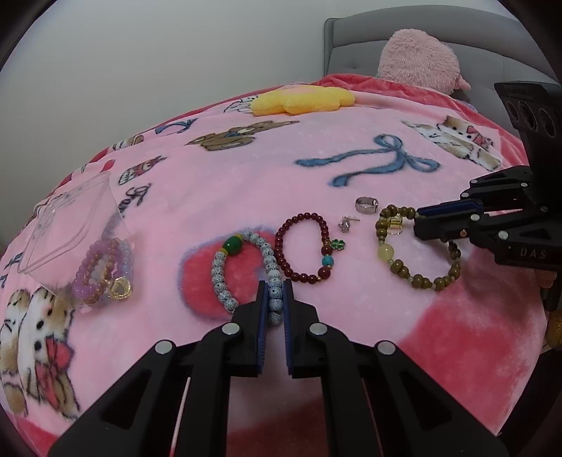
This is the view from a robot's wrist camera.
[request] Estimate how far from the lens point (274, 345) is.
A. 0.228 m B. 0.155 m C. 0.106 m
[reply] C.
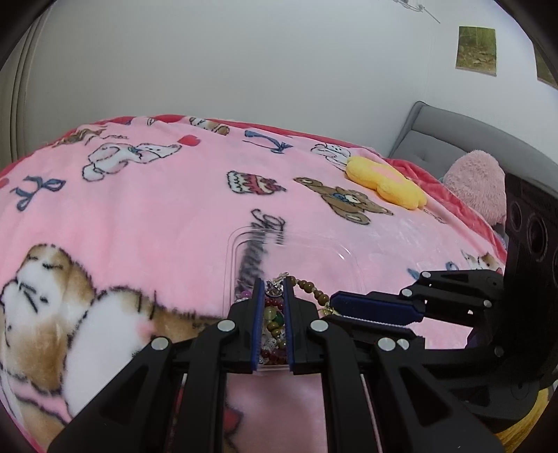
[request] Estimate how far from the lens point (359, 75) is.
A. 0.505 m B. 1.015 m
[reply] B.
